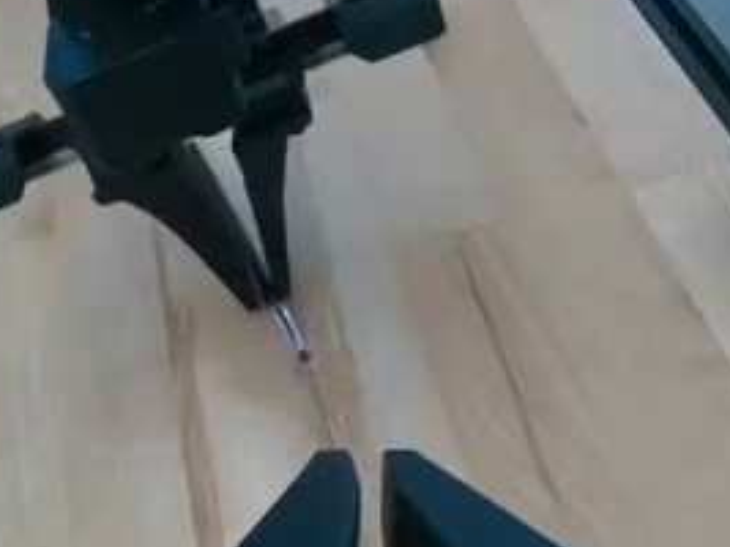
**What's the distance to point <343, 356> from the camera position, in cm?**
That's 32.8 centimeters.

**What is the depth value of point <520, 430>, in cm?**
I'd estimate 29.7 centimeters.

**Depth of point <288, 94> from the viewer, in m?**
Around 0.299 meters.

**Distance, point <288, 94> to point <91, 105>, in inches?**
Just about 3.0 inches.

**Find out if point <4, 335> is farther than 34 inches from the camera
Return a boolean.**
False

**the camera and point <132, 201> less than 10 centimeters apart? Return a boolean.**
False

